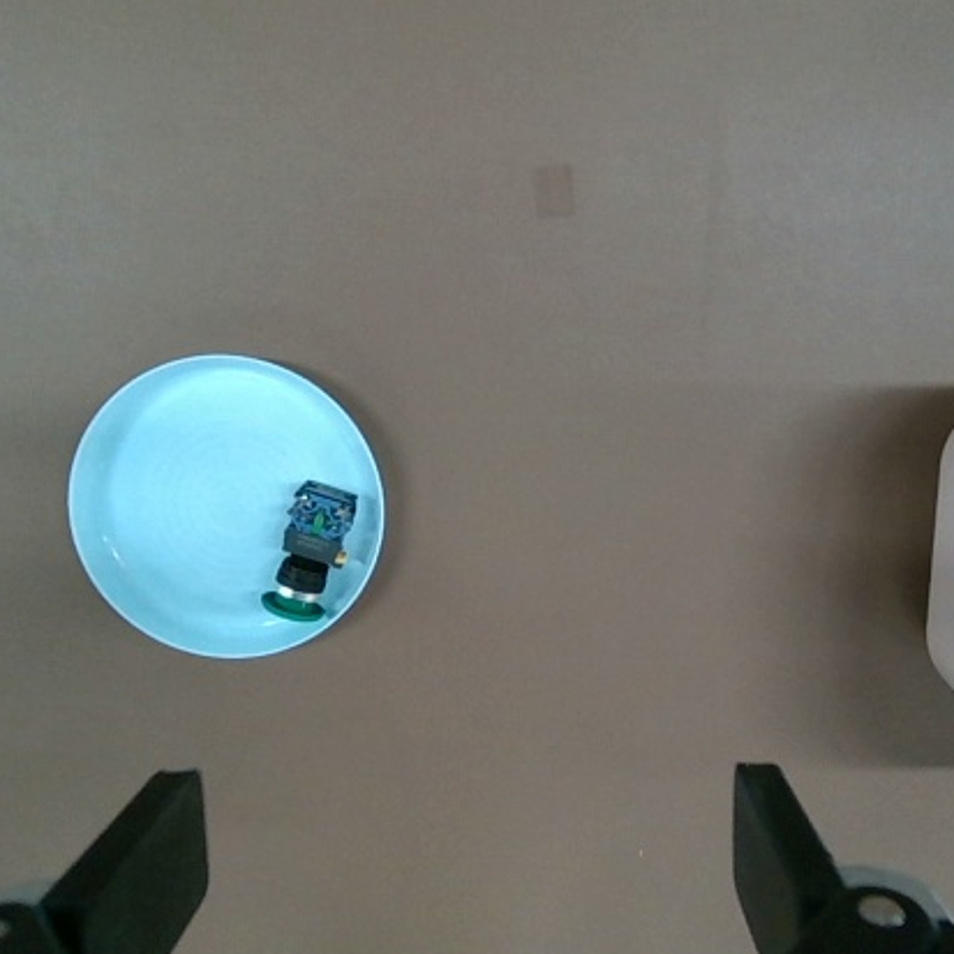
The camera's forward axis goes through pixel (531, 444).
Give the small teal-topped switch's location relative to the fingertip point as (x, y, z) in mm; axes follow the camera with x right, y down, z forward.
-117, 0, 357

